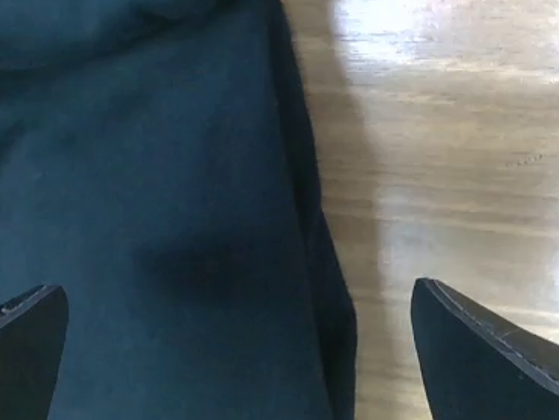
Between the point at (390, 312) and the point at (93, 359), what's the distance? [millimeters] About 104 millimeters, straight-line.
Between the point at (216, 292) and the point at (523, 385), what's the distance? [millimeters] About 115 millimeters, straight-line.
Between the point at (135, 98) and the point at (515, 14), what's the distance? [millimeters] About 109 millimeters, straight-line.
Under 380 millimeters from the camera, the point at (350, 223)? yes
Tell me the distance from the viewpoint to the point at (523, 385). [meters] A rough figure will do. 0.09 meters, roughly.
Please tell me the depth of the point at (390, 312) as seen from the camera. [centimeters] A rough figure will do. 20 centimeters, roughly.
